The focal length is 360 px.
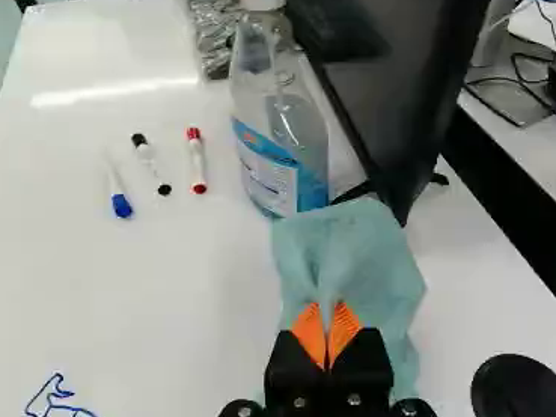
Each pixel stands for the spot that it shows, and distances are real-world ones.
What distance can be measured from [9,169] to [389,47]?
50.3 cm

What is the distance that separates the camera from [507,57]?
60.8cm

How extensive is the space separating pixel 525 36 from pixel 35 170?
0.842 m

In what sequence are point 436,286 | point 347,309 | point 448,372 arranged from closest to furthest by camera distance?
1. point 347,309
2. point 448,372
3. point 436,286

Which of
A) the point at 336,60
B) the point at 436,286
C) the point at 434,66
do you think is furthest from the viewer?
the point at 336,60

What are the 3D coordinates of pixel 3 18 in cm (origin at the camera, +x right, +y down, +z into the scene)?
(-190.0, -131.0, 292.6)

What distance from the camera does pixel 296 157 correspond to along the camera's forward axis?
1.119ft

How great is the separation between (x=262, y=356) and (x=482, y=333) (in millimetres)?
209

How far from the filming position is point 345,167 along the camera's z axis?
0.481 meters

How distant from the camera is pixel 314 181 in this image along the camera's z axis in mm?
370

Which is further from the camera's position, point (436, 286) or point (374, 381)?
point (436, 286)

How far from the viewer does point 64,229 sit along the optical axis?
0.445m

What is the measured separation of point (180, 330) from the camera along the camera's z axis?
344 millimetres

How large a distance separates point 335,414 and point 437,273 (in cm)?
28.3

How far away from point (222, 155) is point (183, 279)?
0.196m

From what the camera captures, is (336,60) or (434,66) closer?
(434,66)

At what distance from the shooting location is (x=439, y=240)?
0.386m

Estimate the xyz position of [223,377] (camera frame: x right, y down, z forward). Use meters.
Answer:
(-0.048, 0.149, 0.309)

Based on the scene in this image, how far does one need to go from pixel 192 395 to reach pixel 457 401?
228mm

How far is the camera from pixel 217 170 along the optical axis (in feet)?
1.622

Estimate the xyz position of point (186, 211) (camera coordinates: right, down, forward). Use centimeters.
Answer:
(-10.7, 0.5, 44.9)

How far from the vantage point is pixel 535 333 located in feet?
0.990

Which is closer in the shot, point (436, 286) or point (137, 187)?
point (436, 286)
